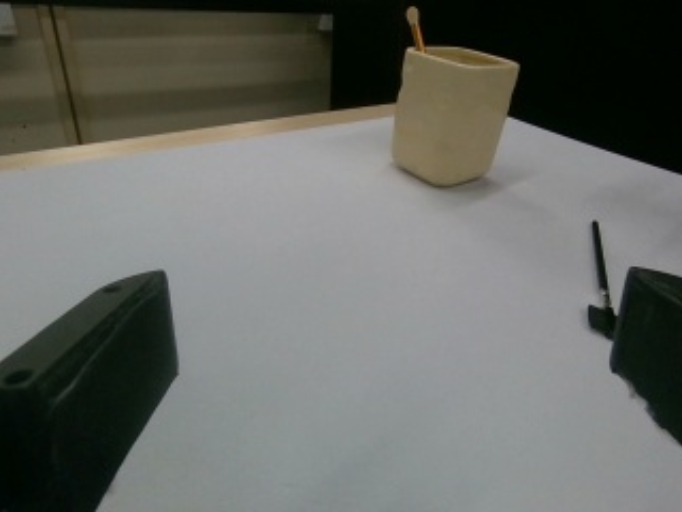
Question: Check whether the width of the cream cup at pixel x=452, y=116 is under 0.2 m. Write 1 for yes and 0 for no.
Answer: 1

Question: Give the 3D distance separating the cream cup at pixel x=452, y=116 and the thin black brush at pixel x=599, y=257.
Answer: 0.163 m

